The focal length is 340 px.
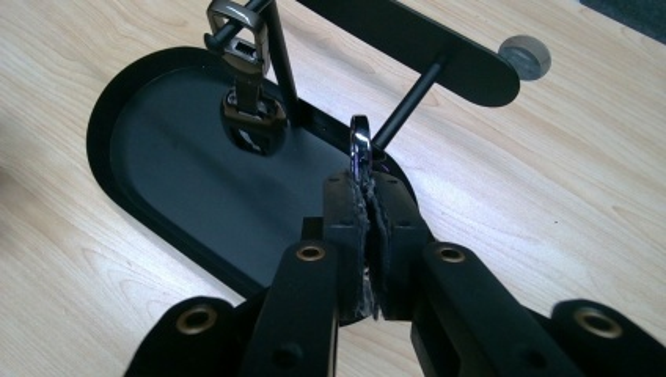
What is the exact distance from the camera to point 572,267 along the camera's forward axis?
0.916 feet

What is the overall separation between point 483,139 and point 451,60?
221 millimetres

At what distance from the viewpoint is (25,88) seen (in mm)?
324

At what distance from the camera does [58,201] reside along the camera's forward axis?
0.30m

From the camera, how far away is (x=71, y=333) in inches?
10.78

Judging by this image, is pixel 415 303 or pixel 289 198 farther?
pixel 289 198

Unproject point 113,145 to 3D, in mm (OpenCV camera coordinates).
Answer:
(-198, -39, 308)

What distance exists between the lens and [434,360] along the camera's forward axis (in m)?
0.07

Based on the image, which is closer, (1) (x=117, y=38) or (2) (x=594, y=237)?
(2) (x=594, y=237)

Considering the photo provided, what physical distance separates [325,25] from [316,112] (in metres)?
0.11

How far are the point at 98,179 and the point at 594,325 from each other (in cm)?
32.1

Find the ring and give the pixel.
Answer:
[360,145]

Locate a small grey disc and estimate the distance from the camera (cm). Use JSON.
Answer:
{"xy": [525, 55], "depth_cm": 32.4}

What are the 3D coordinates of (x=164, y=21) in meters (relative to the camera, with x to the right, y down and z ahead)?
(-0.168, -0.167, 0.338)

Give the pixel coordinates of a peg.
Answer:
(409, 107)

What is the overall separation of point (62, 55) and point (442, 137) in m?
0.37

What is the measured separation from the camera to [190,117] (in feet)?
1.02

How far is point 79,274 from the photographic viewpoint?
0.28 meters

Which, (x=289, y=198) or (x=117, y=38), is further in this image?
(x=117, y=38)

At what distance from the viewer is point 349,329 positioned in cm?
27.1
